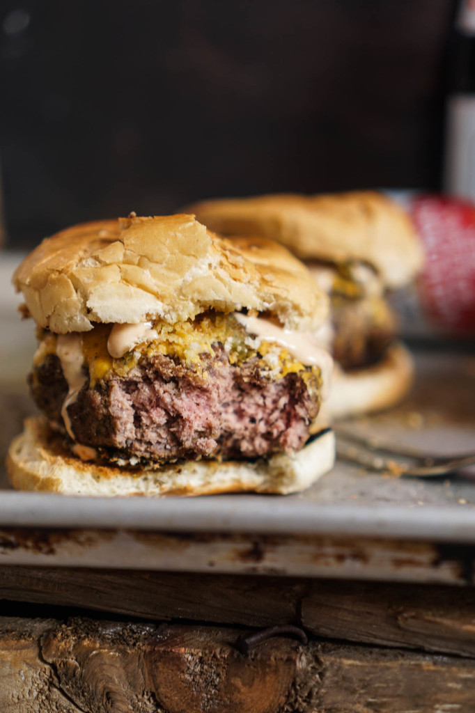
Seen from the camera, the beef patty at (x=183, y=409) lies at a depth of 12.7 inches.
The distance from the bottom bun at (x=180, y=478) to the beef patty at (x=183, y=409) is 0.9 inches.
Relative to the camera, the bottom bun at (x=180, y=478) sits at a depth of 13.1 inches.
